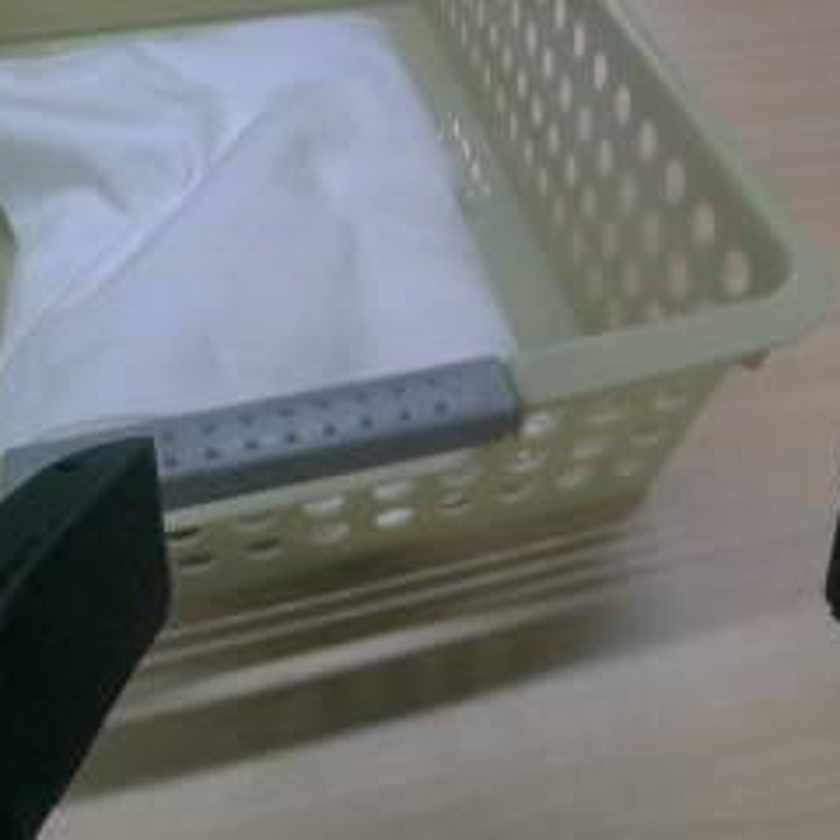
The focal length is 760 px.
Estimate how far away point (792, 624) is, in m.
0.189
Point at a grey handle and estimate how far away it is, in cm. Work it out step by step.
Location: (344, 425)
Endpoints: (254, 404), (269, 486)
Size in the image = sqrt((269 - 254)^2 + (486 - 404)^2) = 83 px
Physical size: about 1.3 cm
Distance from the camera = focal length * physical size / size in the image = 760 * 1.3 / 83 = 11.9 cm
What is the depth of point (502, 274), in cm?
24.8
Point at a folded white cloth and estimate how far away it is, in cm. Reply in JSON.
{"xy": [239, 246], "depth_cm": 19.3}
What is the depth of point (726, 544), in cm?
20.1
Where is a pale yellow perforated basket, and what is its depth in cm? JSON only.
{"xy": [656, 358], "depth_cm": 12.7}
